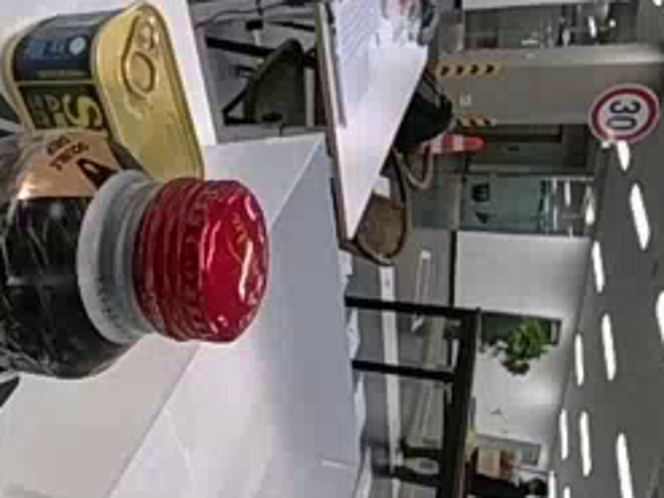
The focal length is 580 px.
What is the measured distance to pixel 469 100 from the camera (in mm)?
7913

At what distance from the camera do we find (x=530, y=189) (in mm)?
10008

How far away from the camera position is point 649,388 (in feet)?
22.461

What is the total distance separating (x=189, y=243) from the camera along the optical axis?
12.3 cm

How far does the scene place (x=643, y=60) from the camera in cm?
723.0

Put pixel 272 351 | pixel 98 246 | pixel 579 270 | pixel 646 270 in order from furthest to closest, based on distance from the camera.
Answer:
pixel 579 270, pixel 646 270, pixel 272 351, pixel 98 246

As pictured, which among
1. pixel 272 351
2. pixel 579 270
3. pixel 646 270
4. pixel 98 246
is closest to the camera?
pixel 98 246

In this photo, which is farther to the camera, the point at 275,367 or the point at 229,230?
the point at 275,367

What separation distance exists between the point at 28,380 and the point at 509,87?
8.152 meters

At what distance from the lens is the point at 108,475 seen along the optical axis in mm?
162

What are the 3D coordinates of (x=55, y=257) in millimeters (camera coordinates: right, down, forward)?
(-60, 2, 120)

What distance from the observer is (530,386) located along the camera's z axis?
10.243 meters

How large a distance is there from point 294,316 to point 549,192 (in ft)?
33.366

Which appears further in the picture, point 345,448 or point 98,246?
point 345,448

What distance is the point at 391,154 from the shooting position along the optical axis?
1.808 meters

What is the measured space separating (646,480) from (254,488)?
24.160 ft

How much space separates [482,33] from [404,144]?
25.997 ft

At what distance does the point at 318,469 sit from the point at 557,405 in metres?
10.683

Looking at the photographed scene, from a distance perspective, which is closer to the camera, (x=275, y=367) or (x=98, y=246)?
(x=98, y=246)

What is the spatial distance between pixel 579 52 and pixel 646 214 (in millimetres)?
2137

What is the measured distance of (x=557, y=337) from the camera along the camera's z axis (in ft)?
32.835

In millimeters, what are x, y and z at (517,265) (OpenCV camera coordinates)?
(3010, 267, 10045)

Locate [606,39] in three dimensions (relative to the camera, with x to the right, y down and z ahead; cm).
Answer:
(384.9, -299.1, 876.7)
